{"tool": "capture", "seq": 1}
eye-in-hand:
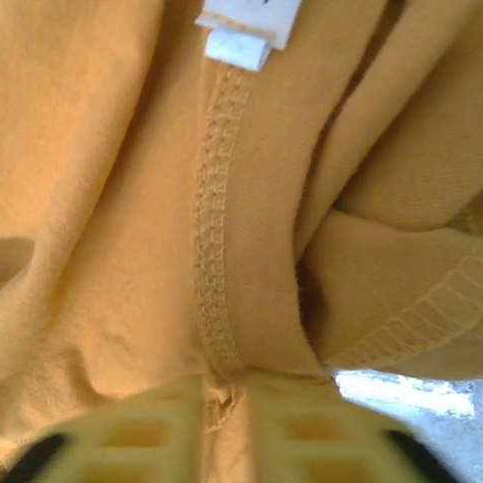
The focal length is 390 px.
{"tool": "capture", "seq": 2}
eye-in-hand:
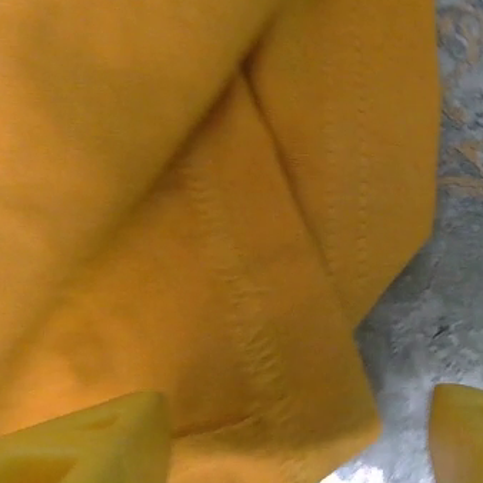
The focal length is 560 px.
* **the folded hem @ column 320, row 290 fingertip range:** 26 mm
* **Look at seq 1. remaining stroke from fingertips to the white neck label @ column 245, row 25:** 8 mm
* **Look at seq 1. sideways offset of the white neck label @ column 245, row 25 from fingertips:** Right 3 mm
